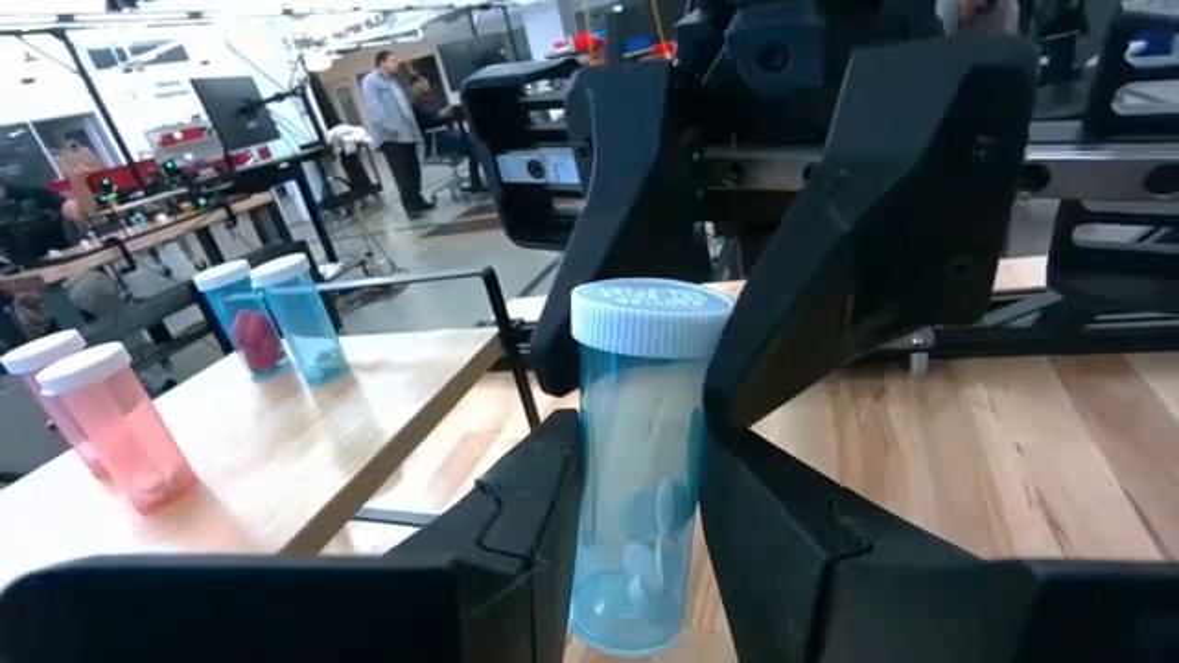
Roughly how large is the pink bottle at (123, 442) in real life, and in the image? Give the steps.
Actual span ≈ 6.3 cm
Edge pixels: (75, 354), (158, 506)
Span in pixels = √((158 - 75)² + (506 - 354)²) = 173 px
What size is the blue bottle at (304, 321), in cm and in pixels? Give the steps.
Actual span ≈ 6.4 cm
Edge pixels: (274, 261), (333, 378)
Span in pixels = √((333 - 274)² + (378 - 261)²) = 131 px
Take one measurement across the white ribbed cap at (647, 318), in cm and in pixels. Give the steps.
Actual span ≈ 2.5 cm
Edge pixels: (571, 318), (726, 318)
Span in pixels = 726 - 571 = 155 px
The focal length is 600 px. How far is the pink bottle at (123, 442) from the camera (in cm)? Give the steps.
Depth = focal length · actual span / span in pixels = 600 · 6.3 / 173 = 21.8 cm
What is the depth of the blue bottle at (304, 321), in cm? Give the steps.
Depth = focal length · actual span / span in pixels = 600 · 6.4 / 131 = 29.3 cm
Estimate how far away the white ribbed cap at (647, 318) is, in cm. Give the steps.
Depth = focal length · actual span / span in pixels = 600 · 2.5 / 155 = 9.7 cm
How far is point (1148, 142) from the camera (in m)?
0.13
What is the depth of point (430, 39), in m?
4.87
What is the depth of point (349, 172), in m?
4.74
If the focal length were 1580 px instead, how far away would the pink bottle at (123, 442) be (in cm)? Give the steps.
Depth = focal length · actual span / span in pixels = 1580 · 6.3 / 173 = 57.5 cm
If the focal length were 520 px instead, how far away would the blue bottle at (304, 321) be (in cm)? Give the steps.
Depth = focal length · actual span / span in pixels = 520 · 6.4 / 131 = 25.4 cm
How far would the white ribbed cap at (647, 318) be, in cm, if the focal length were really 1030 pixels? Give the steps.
Depth = focal length · actual span / span in pixels = 1030 · 2.5 / 155 = 16.6 cm
